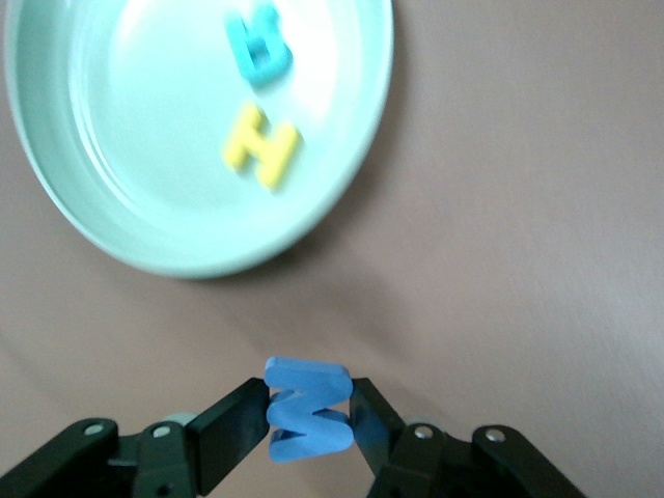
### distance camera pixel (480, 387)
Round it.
About 19cm

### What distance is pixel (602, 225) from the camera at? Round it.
About 17cm

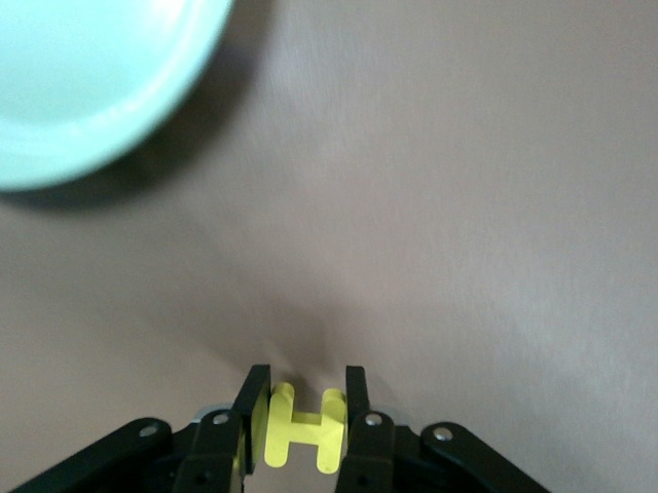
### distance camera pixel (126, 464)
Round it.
About 10cm

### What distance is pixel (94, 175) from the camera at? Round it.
About 18cm

